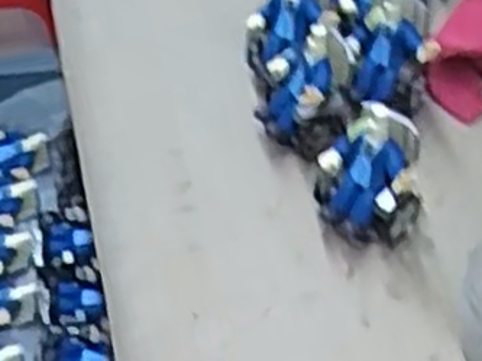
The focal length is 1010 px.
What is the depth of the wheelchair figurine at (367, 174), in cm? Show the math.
Endpoints: (367, 102), (367, 243)
Real size ≈ 6.6 cm
Size in pixels = 243 - 102 = 141 px
Depth = focal length · real size / size in pixels = 1010 · 6.6 / 141 = 47.3 cm
